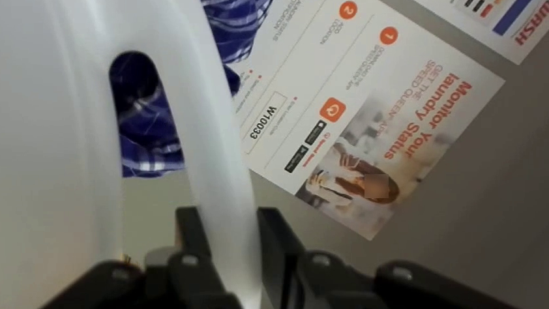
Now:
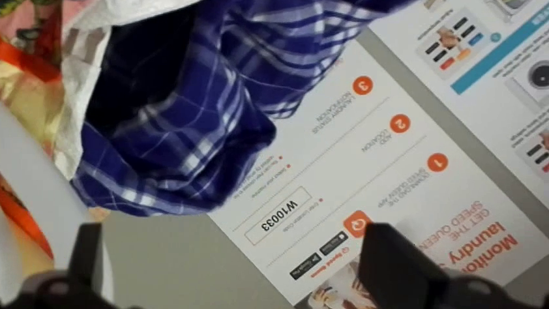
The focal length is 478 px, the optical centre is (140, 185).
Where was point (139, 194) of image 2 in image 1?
[152, 163]
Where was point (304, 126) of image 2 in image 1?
[265, 37]
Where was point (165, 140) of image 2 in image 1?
[159, 117]
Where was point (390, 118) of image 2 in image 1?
[339, 8]
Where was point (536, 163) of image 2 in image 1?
[474, 11]
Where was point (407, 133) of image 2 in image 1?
[357, 17]
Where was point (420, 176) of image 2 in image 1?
[376, 53]
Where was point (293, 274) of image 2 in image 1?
[288, 168]
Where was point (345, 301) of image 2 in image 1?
[337, 178]
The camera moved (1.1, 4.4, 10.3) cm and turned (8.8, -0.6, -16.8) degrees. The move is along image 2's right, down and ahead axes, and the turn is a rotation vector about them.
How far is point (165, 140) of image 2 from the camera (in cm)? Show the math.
Same point in image 1: (159, 117)
Lens distortion: small
Without the rotation = (159, 117) rotated by (-8.8, 0.6, 16.8) degrees = (172, 199)
Disparity in y = 199 - 140 = 59 px
Pixels from centre = 199 - 185 = 14 px
Depth = (focal length * move down - pixels from centre * move ahead) / disparity = (478 * 4.4 - 14 * 10.3) / 59 = (2103.2 - 144.2) / 59 = 1959 / 59 = 33.2 cm
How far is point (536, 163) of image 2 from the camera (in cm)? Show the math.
Same point in image 1: (474, 11)
Lens distortion: small
Without the rotation = (474, 11) rotated by (-8.8, 0.6, 16.8) degrees = (497, 189)
Disparity in x = 497 - 536 = -39 px
Pixels from centre = 497 - 140 = 357 px
Depth = (focal length * move right - pixels from centre * move ahead) / disparity = (478 * 1.1 - 357 * 10.3) / (-39) = (525.8 - 3677.1) / (-39) = -3151.3 / (-39) = 80.8 cm
